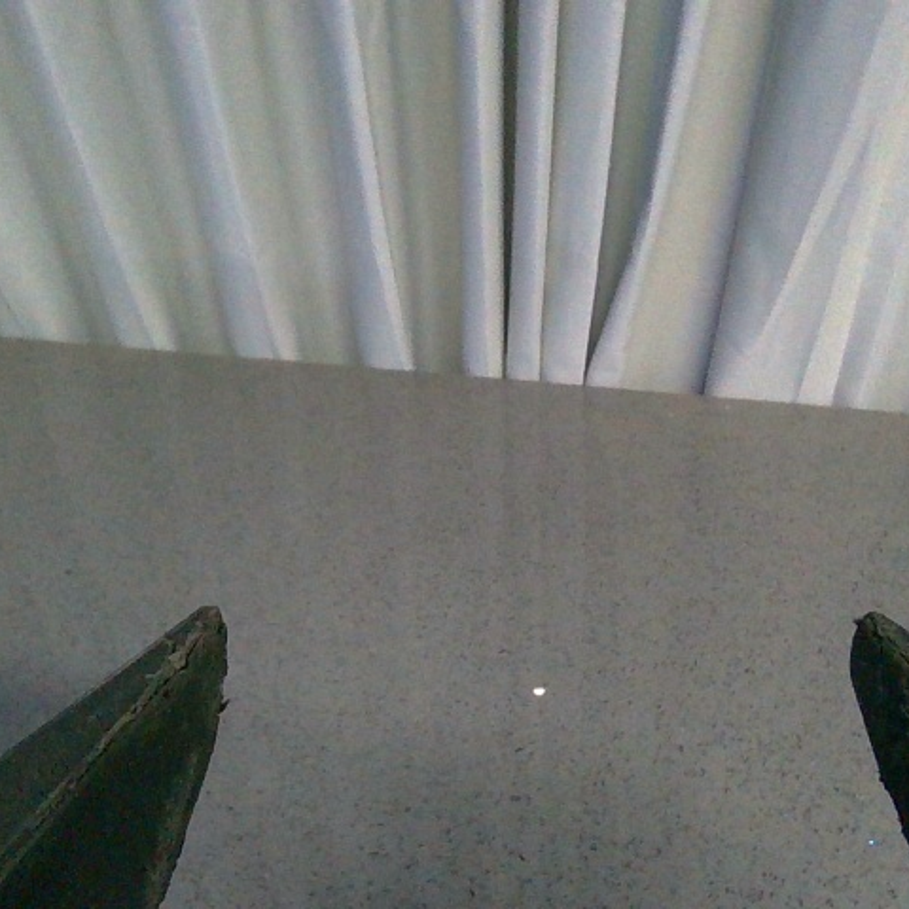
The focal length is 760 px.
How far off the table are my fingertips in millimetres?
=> 229
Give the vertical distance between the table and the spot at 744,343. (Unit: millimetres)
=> 62
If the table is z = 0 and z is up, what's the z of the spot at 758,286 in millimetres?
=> 110
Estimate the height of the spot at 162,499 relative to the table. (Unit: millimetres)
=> 0
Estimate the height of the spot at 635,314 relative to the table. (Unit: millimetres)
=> 73
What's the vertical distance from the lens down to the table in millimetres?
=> 301
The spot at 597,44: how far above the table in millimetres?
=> 273
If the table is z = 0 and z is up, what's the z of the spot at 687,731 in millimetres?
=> 0
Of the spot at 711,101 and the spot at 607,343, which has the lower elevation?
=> spot at 607,343
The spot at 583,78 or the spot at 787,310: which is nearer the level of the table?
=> spot at 787,310
